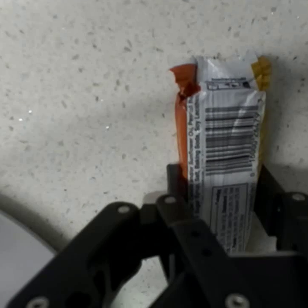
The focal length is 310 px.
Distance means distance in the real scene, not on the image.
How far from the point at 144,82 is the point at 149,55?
0.044 ft

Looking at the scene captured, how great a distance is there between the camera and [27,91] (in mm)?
163

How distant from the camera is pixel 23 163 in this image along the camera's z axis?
17.8 centimetres

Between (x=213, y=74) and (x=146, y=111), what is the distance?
1.62 inches

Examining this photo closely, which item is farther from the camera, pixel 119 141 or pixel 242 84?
pixel 119 141

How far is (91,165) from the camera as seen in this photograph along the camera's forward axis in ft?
0.580

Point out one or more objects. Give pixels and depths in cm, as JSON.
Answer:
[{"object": "snack bar", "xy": [229, 124], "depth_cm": 14.2}]

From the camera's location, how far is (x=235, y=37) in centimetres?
14.9

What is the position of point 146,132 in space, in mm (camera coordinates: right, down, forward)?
(-4, -12, 168)

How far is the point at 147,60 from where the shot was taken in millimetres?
155

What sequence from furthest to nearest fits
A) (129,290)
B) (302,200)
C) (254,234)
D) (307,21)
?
(129,290), (254,234), (307,21), (302,200)

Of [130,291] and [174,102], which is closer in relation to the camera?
[174,102]

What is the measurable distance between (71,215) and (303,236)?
0.135m

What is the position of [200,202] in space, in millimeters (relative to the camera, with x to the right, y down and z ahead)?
(23, 24, 152)

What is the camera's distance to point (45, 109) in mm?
166

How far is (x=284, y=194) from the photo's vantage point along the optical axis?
0.125 metres

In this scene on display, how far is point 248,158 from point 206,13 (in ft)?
0.234

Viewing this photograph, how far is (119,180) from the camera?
0.180 m
